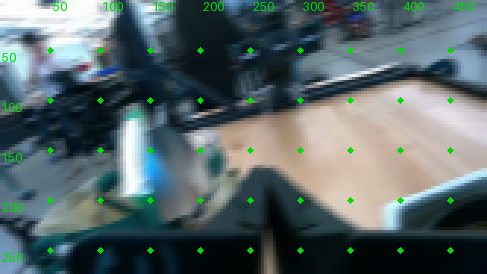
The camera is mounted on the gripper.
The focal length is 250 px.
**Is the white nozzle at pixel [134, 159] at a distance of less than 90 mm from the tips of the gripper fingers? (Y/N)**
N

